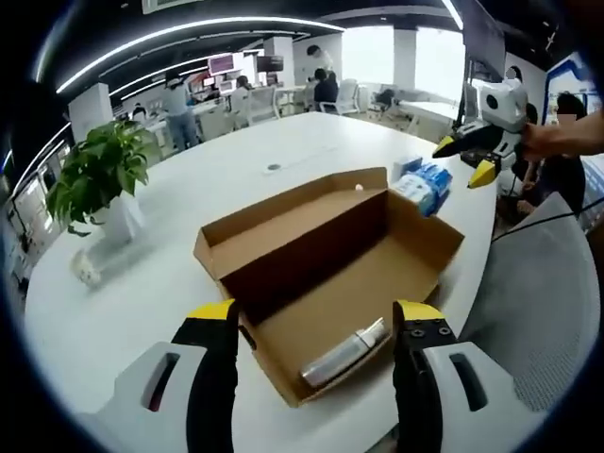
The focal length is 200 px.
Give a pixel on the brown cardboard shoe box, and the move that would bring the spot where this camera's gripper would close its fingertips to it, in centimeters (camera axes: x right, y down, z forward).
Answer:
[326, 274], offset (2.7, 3.4, 17.2)

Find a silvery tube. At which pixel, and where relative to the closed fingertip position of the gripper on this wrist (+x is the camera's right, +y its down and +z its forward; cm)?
(344, 354), offset (4.1, 9.9, 5.7)

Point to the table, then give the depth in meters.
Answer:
(283, 142), 0.761 meters

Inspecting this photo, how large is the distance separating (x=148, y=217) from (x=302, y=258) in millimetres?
487

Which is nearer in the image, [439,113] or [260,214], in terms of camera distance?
[260,214]

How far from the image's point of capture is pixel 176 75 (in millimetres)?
1619

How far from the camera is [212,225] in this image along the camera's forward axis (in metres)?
0.321

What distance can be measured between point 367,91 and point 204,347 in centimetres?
533.8

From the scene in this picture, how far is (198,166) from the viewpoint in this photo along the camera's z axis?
0.652 meters

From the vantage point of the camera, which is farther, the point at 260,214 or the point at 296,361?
the point at 260,214

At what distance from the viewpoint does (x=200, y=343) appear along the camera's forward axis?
63 mm

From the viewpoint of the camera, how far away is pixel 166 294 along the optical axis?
0.867ft

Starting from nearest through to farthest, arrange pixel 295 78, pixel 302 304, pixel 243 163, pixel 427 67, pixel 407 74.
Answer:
pixel 302 304, pixel 243 163, pixel 427 67, pixel 407 74, pixel 295 78

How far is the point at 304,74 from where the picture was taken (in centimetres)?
483.9

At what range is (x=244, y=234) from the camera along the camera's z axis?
1.087ft

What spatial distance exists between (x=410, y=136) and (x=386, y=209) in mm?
709

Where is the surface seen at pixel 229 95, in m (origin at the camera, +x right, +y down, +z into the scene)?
(-1.266, -1.937, 2.530)

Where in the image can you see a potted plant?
(99, 175)

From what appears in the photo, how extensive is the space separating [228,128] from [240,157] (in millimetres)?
2724

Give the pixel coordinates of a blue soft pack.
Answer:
(425, 186)

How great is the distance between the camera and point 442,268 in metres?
0.269

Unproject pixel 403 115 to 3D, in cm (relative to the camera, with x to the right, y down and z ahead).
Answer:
(211.2, -233.7, 373.8)
